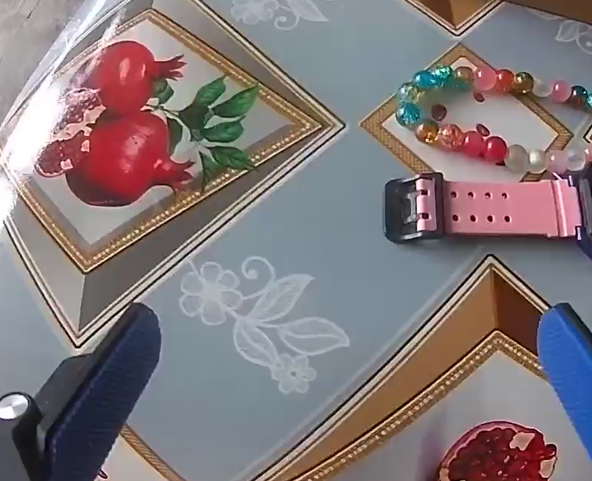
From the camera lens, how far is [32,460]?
62 mm

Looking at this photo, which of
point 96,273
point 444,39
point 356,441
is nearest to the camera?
point 356,441

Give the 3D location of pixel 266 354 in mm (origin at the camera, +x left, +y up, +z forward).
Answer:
(10, -38, 151)

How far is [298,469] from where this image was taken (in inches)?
5.52

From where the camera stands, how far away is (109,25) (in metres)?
0.199

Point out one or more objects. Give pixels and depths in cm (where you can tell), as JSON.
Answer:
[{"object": "multicoloured bead bracelet", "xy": [488, 117]}, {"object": "patterned table", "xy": [268, 218], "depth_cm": 16.6}, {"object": "pink-strapped watch", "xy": [579, 206], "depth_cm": 15.0}]

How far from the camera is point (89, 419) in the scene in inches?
3.11

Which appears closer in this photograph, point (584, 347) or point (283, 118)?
point (584, 347)

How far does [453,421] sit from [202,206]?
116mm

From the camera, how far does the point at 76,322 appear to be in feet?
0.515

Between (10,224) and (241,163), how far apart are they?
10.3cm

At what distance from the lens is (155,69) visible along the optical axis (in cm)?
18.8

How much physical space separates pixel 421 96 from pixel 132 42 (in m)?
0.134

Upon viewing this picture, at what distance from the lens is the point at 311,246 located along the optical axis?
0.532 ft

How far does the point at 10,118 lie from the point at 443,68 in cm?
20.6

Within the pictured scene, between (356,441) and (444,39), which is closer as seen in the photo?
(356,441)

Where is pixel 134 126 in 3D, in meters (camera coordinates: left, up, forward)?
(0.067, 0.045, 0.180)

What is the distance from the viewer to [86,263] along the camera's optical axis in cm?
16.3
